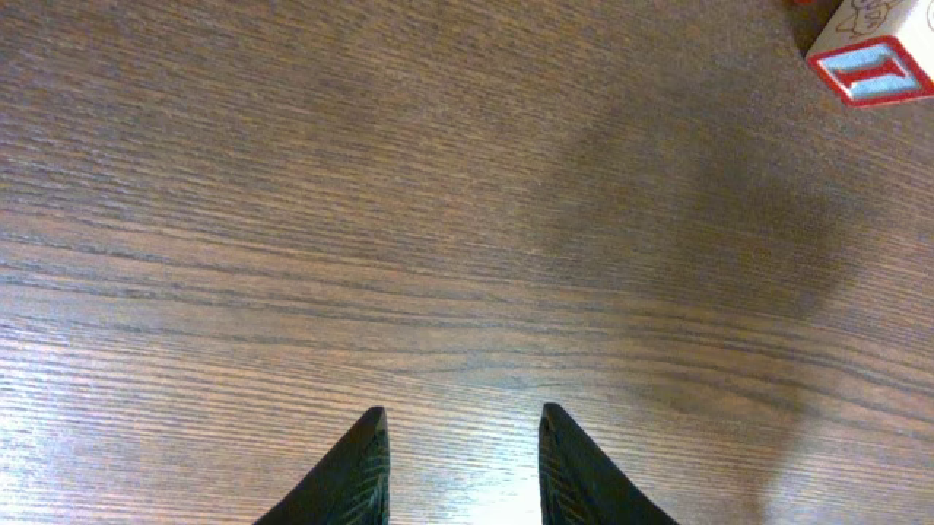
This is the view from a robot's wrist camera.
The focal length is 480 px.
**Question:** In the left-right direction, how far is the red-bordered block at (870, 70) from the fingers? Use a full sentence.
**Answer:** The side-to-side move that centers the gripper on the red-bordered block at (870, 70) is 13.6 cm to the right.

**Question:** How far vertically does the red-bordered block at (870, 70) sit from the gripper's forward line, in the gripper's own frame? Use a full sentence.
**Answer:** Measured in the wrist cam image, the red-bordered block at (870, 70)'s vertical distance from the end effector's aim line is 6.1 cm up.

**Question:** What's the remaining forward stroke to the red-bordered block at (870, 70)? Use a full sentence.
**Answer:** Along where the gripper points, the separation between its tips and the red-bordered block at (870, 70) is 10.0 cm.

